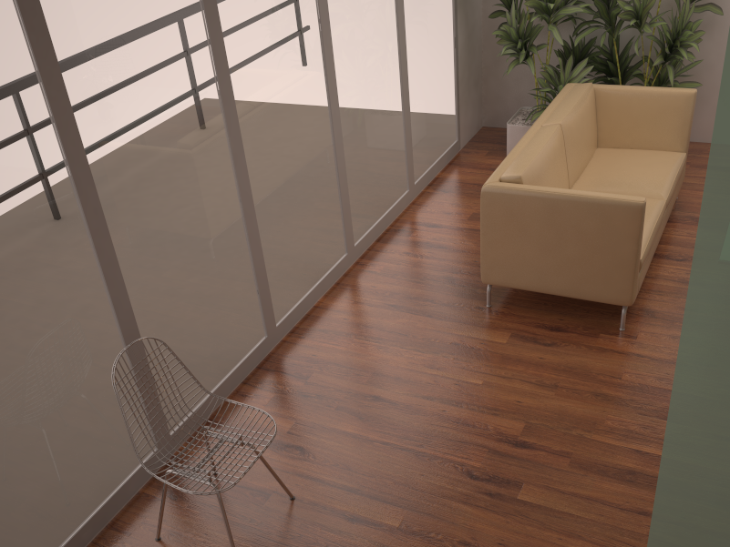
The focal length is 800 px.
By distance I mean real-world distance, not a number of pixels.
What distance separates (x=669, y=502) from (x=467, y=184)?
14.1ft

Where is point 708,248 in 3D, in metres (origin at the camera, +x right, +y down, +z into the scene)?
(0.82, -0.06, 1.96)

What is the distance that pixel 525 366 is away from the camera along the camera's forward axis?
437 centimetres

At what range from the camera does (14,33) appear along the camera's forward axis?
2824 millimetres

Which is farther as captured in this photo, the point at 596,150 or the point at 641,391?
the point at 596,150

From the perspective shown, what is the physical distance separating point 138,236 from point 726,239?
244 cm

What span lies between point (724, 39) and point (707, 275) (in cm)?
500

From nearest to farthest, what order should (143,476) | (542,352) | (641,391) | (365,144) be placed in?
(143,476) < (641,391) < (542,352) < (365,144)

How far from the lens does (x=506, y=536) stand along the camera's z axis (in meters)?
3.37

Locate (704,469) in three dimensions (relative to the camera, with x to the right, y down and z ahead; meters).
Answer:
(0.96, 0.55, 2.28)

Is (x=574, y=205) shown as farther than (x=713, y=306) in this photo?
Yes

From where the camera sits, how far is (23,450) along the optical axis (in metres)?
3.09

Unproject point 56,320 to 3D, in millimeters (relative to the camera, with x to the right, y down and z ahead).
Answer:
(-1232, 189, 3167)

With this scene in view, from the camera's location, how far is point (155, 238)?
11.9 ft

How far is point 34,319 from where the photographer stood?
3060 millimetres

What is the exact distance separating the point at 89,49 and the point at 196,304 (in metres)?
1.34

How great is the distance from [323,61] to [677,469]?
3.23 m

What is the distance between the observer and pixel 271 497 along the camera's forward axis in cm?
368

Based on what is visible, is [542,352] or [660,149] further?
[660,149]

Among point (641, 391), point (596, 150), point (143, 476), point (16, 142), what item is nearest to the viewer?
point (16, 142)

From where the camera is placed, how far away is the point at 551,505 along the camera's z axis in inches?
138

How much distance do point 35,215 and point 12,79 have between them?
490mm

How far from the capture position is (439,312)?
16.1 ft
